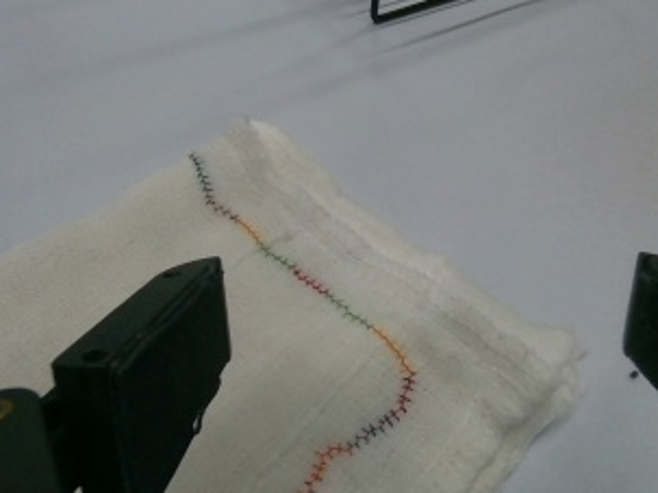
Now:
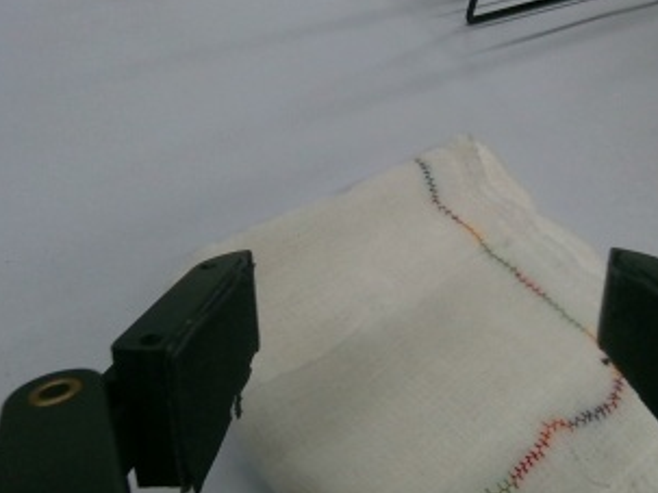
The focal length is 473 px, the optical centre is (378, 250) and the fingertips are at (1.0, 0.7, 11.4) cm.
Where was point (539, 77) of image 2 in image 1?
[451, 71]
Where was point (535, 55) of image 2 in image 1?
[446, 50]
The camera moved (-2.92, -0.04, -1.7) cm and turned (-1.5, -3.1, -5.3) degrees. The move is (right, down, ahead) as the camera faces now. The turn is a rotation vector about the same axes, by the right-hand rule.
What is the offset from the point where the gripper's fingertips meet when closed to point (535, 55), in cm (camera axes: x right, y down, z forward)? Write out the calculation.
Match in image 1: (446, 50)
Lens distortion: small
Without the rotation = (446, 50) rotated by (1.5, 3.1, 5.3) degrees = (493, 42)
Shift in x = 493 - 535 = -42 px
Pixels from centre = 493 - 378 = 115 px
Depth = (focal length * move right - pixels from centre * move ahead) / shift = (473 * (-2.92) - 115 * (-1.7)) / (-42) = (-1381.16 - (-195.5)) / (-42) = -1185.66 / (-42) = 28.2 cm
Right of the camera = (x - centre x) * depth / focal length = (535 - 378) * 28.2 / 473 = 9.4 cm
Down from the camera = (y - centre y) * depth / focal length = (55 - 250) * 28.2 / 473 = -11.6 cm
From the fingertips = (right, down, depth) - fingertips = (9.4, -11.6, 28.2) - (1.0, 0.7, 11.4) = (8.4, -12.3, 16.8) cm
Is that point where the fingertips would close? no
